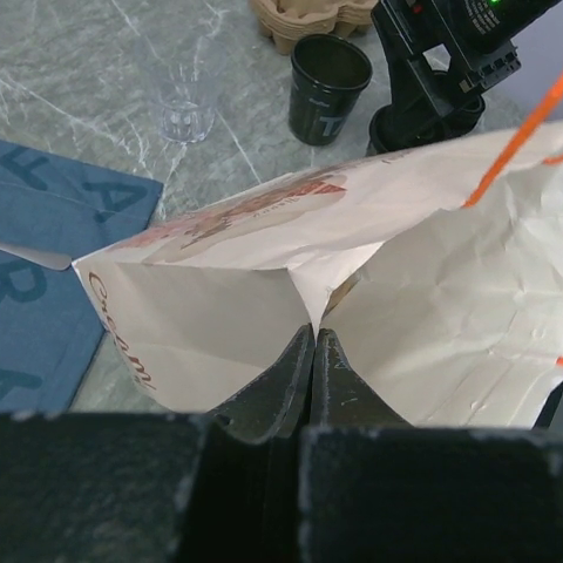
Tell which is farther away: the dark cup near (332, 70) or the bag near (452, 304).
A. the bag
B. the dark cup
B.

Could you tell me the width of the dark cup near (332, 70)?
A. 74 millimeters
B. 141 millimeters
A.

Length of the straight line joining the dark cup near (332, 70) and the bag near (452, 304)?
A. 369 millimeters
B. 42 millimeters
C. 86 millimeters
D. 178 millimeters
A.

